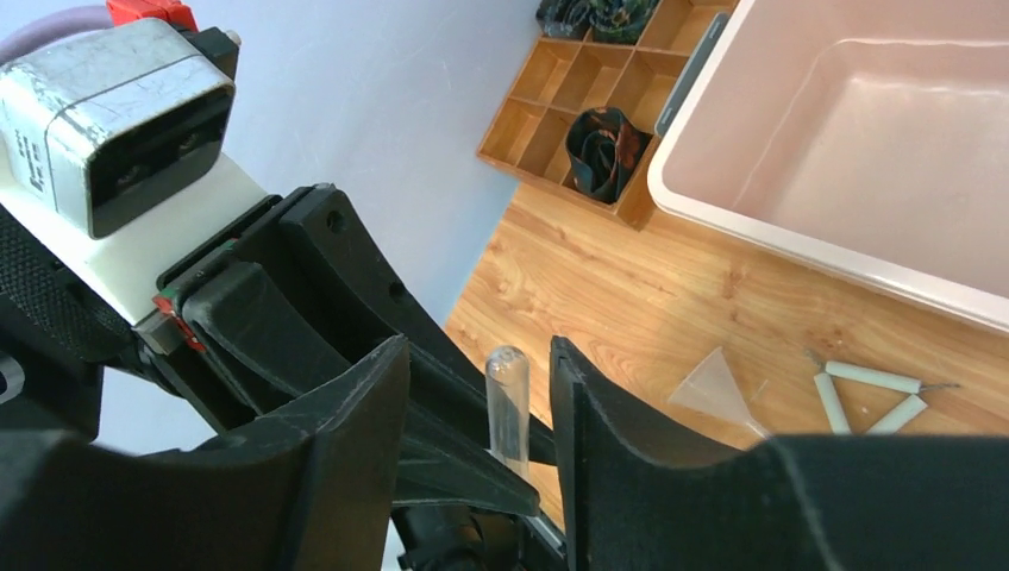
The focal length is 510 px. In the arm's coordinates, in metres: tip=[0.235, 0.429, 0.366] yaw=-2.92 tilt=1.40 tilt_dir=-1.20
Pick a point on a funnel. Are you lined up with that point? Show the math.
Funnel: at (706, 393)
Going straight down, the gripper lands at: (802, 467)
Error right in the image ≈ -0.050 m
Error up in the image ≈ 0.059 m
Image right, in the arm's axes = (cos(yaw), sin(yaw)) = (cos(-2.92), sin(-2.92)) = (-0.976, -0.220)
Image up, in the arm's axes = (-sin(yaw), cos(yaw)) = (0.220, -0.976)
Move = error right * image right + error up * image up = -0.050 * (-0.976, -0.220) + 0.059 * (0.220, -0.976) = (0.062, -0.047) m
Target = tip + move = (0.235, 0.429) + (0.062, -0.047) = (0.297, 0.382) m
Length of the move = sqrt(0.062^2 + (-0.047)^2) = 0.078 m
Lined up (within 0.02 m)? 0.078 >= 0.02, so no
